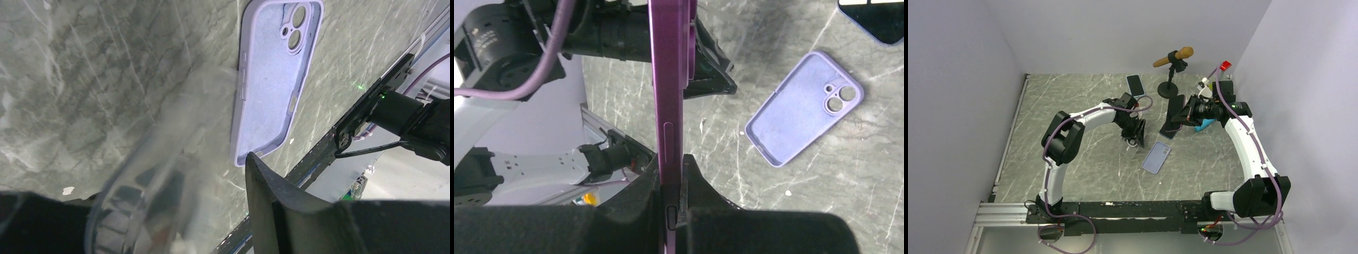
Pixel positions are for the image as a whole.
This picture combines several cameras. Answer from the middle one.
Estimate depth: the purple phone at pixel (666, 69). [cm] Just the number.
7.8
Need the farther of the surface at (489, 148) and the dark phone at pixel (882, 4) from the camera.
surface at (489, 148)
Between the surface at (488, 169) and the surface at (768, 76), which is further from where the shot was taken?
surface at (488, 169)
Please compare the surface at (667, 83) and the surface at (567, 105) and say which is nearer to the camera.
surface at (667, 83)
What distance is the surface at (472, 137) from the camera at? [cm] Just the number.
30.3
